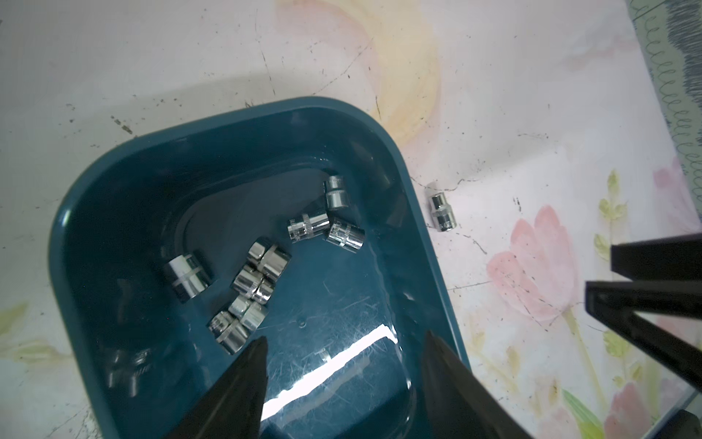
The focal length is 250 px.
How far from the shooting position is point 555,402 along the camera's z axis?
0.240 m

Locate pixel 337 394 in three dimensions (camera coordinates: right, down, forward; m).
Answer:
(-0.007, 0.128, 0.186)

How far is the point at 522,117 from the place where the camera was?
0.805 feet

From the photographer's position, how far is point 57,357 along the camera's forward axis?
150mm

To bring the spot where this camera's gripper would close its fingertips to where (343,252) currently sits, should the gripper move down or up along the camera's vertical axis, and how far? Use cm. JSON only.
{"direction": "up", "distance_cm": 2.2}

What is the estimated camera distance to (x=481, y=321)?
22.4cm

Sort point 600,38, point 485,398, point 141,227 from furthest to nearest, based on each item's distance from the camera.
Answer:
point 600,38 → point 141,227 → point 485,398

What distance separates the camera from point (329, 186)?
185 millimetres

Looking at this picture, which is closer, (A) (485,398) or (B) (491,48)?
(A) (485,398)

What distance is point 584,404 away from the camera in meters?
0.248

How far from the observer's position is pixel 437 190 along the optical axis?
0.716ft

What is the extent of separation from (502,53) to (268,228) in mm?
272

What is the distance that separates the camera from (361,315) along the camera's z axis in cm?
19.3

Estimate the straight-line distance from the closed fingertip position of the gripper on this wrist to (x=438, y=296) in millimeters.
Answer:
70

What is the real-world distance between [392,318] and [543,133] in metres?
0.233

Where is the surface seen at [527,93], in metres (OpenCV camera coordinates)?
(0.184, -0.113, 0.248)

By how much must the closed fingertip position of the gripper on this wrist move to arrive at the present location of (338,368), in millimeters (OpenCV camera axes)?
(-6, 60, 92)

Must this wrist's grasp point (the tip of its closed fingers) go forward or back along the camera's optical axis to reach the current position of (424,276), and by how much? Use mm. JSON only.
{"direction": "forward", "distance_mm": 53}

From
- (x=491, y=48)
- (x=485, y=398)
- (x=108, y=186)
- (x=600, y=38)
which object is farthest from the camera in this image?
(x=600, y=38)

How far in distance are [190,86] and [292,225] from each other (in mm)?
117

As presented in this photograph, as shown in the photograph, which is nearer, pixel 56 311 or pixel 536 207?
pixel 56 311

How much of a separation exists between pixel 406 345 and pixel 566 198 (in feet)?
0.724

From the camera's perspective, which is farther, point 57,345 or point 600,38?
point 600,38

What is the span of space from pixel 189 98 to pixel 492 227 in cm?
26.9

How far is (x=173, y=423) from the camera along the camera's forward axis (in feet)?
0.425

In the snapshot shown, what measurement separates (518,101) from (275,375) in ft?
1.036

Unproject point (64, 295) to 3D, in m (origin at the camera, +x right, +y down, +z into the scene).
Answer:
(-0.113, 0.031, 0.098)
